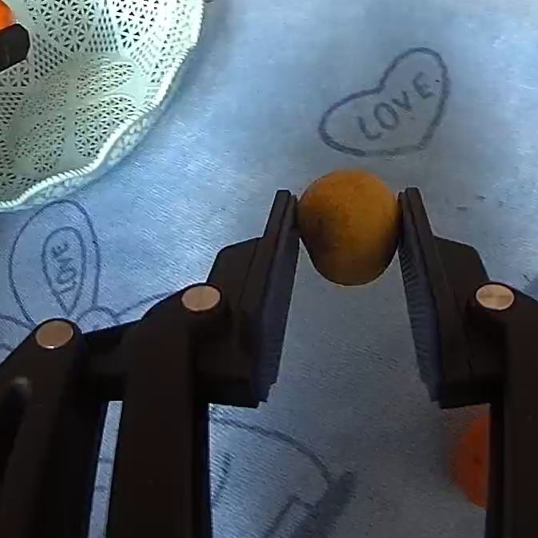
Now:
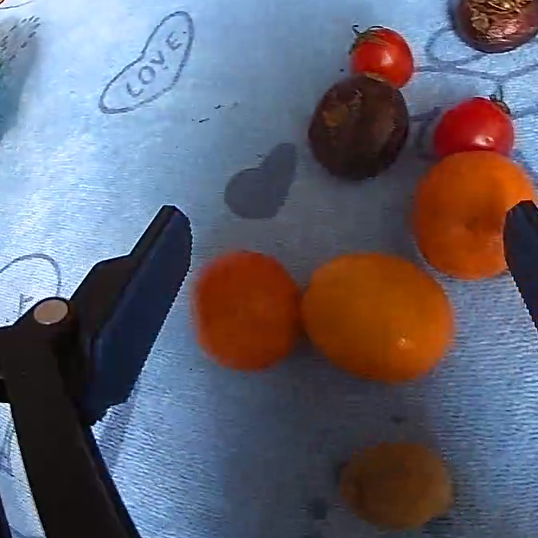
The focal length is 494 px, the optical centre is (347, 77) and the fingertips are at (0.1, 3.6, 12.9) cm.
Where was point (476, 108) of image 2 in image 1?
out of view
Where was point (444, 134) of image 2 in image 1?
out of view
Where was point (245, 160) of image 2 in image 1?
[509, 276]
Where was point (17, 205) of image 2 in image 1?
[190, 219]
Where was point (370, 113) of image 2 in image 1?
out of view
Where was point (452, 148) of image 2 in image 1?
out of view
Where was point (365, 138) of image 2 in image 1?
out of view
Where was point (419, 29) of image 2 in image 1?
out of view
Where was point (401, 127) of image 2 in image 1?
out of view
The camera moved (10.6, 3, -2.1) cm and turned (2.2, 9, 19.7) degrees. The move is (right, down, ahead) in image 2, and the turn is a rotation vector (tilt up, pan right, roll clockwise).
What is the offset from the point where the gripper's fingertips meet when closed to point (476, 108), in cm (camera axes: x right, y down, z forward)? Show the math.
Match in image 1: out of view, so can't triangulate
Depth by eye ≈ 16.6 cm
Right of the camera = (x - centre x) · depth / focal length = (476 - 347) · 16.6 / 494 = 4.3 cm
Down from the camera = (y - centre y) · depth / focal length = (108 - 77) · 16.6 / 494 = 1.0 cm
Offset = (right, down, depth) - fingertips = (4.3, 1.0, 16.6) - (0.1, 3.6, 12.9) = (4.2, -2.6, 3.7) cm
Between the fingers? no
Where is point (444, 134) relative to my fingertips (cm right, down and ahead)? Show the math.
Match in image 1: out of view, so can't triangulate
Depth by eye ≈ 16.7 cm
Right of the camera = (x - centre x) · depth / focal length = (444 - 347) · 16.7 / 494 = 3.3 cm
Down from the camera = (y - centre y) · depth / focal length = (134 - 77) · 16.7 / 494 = 1.9 cm
Offset = (right, down, depth) - fingertips = (3.3, 1.9, 16.7) - (0.1, 3.6, 12.9) = (3.2, -1.7, 3.8) cm
Between the fingers? no
